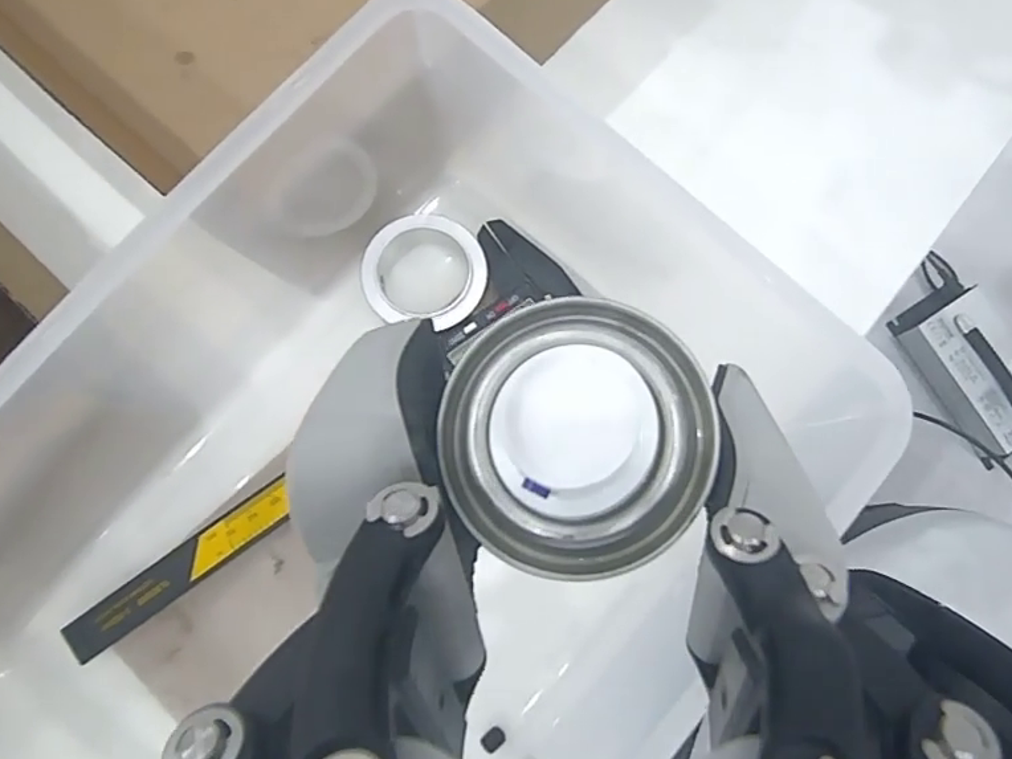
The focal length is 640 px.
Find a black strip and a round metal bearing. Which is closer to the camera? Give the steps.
Black strip: pixel (179, 575), depth ~ 23.5 cm
Round metal bearing: pixel (656, 513), depth ~ 10.8 cm
Comparison: 10.8 < 23.5
Closer: round metal bearing
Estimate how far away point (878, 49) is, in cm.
30.1
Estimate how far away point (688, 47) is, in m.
0.294
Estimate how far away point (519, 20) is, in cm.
24.4
